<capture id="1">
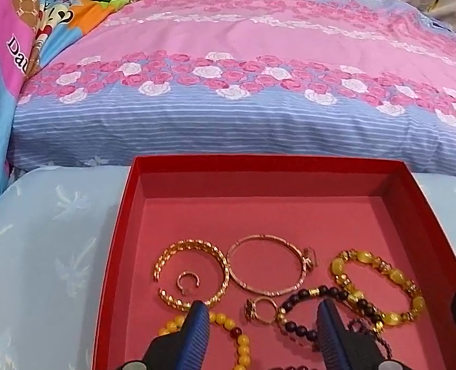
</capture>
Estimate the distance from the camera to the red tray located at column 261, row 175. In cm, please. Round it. 28 centimeters from the camera.
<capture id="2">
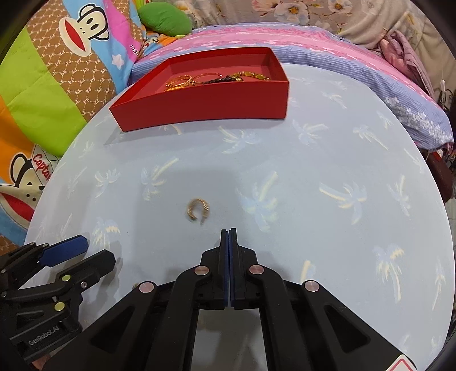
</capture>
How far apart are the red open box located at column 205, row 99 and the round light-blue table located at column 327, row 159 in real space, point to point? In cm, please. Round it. Close to 15 centimeters.
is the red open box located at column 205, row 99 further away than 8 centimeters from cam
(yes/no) yes
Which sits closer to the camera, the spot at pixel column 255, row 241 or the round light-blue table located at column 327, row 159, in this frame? Looks like the spot at pixel column 255, row 241.
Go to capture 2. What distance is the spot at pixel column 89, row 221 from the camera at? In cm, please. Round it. Estimated at 15 centimeters.
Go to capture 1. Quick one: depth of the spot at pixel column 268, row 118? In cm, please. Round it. About 35 centimeters.
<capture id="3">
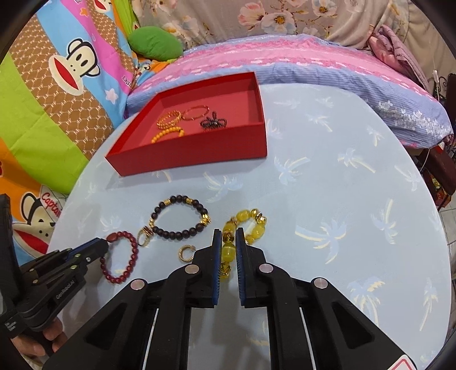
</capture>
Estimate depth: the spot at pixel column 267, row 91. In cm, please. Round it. Its depth is about 34 centimeters.
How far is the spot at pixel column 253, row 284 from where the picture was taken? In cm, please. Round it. The camera is 7 centimeters from the spot at pixel column 253, row 284.
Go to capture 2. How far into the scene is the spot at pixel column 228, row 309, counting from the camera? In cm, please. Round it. Around 10 centimeters.
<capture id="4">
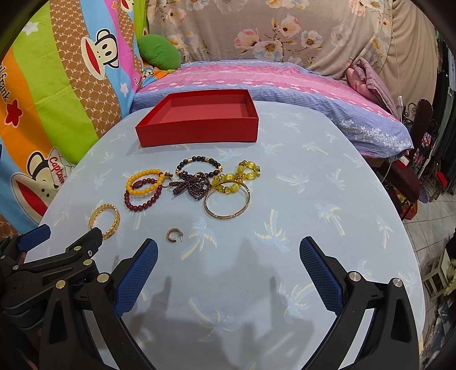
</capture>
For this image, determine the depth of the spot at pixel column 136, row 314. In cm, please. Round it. Somewhere near 13 centimeters.
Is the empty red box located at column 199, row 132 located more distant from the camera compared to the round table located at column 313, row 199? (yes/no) yes
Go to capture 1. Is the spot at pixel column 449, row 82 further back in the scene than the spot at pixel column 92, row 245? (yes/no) yes
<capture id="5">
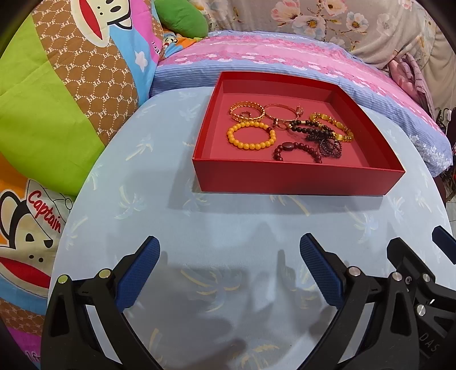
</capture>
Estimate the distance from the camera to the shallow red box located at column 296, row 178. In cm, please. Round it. Roughly 15 centimeters from the viewpoint.
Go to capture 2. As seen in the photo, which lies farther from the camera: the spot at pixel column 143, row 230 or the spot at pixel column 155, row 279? Looks like the spot at pixel column 143, row 230.
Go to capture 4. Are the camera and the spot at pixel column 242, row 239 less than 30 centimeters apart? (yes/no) yes
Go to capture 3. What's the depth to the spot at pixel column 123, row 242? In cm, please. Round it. Roughly 19 centimeters.
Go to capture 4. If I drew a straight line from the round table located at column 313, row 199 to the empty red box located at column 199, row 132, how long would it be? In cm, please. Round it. That's roughly 23 centimeters.
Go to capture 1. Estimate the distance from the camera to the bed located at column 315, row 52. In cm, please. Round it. 49 centimeters from the camera.
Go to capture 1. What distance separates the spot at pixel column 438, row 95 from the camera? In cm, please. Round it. About 43 centimeters.
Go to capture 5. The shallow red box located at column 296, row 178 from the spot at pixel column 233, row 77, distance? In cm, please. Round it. 25 centimeters or so.
